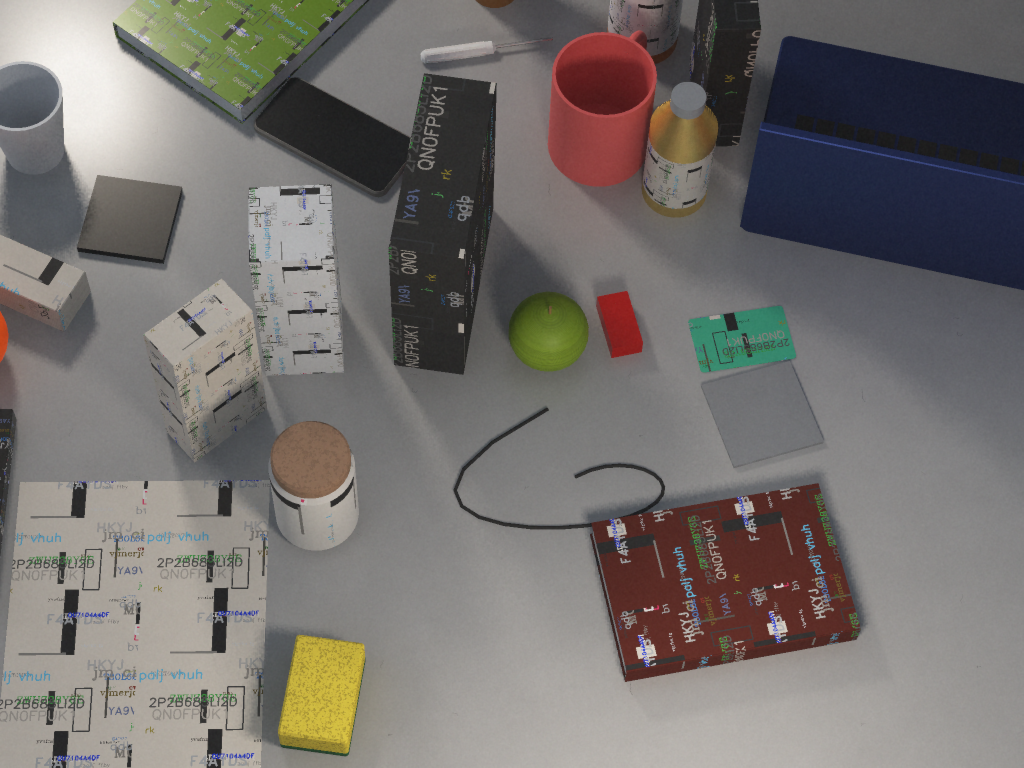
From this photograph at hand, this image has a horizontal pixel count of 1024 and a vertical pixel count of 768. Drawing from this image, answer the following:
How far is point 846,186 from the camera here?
1.928 m

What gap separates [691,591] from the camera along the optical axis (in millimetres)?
1870

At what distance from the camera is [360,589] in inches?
74.39

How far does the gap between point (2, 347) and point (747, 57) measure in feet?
2.251

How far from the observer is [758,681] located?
185.9cm

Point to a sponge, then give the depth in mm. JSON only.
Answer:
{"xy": [322, 695], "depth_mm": 1810}

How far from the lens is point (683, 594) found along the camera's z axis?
1.868 meters

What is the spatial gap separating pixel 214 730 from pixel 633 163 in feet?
2.089

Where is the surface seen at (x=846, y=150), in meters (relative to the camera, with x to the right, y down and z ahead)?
(0.273, -0.190, 1.867)

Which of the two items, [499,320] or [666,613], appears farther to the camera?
[499,320]

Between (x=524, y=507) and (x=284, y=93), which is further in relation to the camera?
(x=284, y=93)

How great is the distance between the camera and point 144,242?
2.035 metres

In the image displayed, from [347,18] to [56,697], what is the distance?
0.711 metres

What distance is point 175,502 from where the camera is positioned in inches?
75.70

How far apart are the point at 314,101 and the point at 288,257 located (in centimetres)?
33.3

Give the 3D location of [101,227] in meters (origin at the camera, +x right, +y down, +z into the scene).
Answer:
(-0.366, -0.140, 2.041)

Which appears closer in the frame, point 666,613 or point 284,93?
point 666,613

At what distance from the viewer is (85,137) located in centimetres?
209.5
